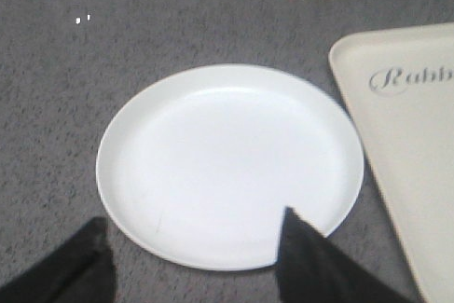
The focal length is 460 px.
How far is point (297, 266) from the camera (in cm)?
10.6
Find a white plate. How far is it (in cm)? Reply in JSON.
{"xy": [219, 146], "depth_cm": 34.8}
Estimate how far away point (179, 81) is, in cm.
38.0
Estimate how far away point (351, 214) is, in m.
0.300
